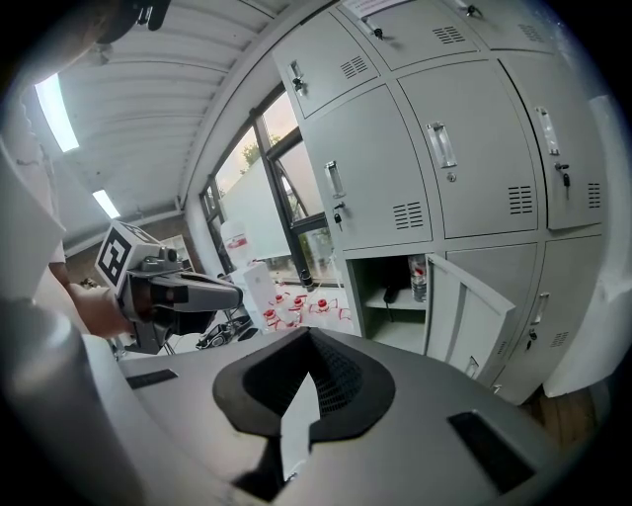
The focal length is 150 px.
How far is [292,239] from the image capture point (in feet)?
5.185

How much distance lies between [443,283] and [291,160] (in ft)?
5.221

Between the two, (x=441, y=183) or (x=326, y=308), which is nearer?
(x=441, y=183)

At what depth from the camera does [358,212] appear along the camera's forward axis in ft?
1.372

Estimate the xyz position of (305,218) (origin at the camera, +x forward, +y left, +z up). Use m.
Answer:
(1.466, 0.102, 0.327)

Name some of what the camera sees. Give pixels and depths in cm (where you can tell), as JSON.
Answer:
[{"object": "clear bottle", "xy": [418, 279]}, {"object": "folded umbrella", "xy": [392, 292], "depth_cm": 54.9}]

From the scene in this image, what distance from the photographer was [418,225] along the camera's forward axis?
0.335 meters

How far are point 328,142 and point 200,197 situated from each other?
387.4 cm

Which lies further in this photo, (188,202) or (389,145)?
(188,202)

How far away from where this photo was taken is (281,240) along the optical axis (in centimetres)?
177.0

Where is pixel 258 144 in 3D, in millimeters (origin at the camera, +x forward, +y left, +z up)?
(1403, 645, 1197)

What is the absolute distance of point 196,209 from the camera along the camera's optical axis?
291.4 centimetres

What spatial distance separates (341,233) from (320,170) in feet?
0.702

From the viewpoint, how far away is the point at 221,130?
4.677 ft

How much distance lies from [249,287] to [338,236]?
43.75 inches

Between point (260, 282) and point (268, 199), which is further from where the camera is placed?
point (268, 199)

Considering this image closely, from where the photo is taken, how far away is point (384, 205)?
0.369 metres

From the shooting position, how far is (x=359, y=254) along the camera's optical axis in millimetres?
458
